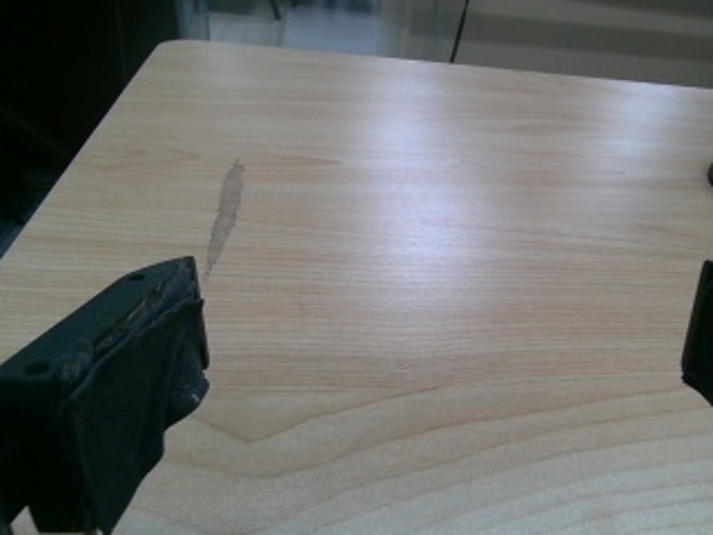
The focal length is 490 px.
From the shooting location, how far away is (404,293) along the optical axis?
187 millimetres

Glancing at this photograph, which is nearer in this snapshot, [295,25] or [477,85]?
[477,85]

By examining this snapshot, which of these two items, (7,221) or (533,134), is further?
(7,221)

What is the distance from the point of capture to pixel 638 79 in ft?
4.963

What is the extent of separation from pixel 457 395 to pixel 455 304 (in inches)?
1.67

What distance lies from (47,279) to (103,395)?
13.8cm

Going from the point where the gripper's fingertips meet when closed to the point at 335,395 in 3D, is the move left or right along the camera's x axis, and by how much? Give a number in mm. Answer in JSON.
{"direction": "left", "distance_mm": 25}

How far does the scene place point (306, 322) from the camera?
0.171m

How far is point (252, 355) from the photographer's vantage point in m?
0.158

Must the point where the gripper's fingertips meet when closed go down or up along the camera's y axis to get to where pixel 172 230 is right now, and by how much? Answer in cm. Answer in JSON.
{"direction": "up", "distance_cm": 2.3}

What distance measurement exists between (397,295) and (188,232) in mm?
90

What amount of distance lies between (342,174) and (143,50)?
1109 mm

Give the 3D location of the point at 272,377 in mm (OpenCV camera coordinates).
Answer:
(-26, 34, 152)

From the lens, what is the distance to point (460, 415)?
14.6 centimetres

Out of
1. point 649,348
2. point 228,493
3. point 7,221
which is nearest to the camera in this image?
point 228,493

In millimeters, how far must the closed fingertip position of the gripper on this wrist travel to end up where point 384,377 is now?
52

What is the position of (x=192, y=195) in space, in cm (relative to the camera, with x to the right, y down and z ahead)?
(-7.4, -3.3, 22.6)

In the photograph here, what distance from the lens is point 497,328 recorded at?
176 mm

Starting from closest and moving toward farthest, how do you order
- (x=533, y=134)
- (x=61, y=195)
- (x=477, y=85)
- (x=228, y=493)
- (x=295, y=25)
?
(x=228, y=493)
(x=61, y=195)
(x=533, y=134)
(x=477, y=85)
(x=295, y=25)

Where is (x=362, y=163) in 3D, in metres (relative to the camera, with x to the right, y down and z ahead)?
(0.004, -0.056, 0.264)

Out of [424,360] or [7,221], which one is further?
[7,221]

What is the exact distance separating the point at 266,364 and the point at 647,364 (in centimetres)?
13.5

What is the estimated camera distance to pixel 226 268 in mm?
189

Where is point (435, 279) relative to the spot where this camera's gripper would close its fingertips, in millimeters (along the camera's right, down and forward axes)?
(14, -3, 82)

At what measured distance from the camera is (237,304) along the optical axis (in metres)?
0.175

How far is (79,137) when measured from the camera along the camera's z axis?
1.207 metres

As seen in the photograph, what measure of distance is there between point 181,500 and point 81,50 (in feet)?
3.983
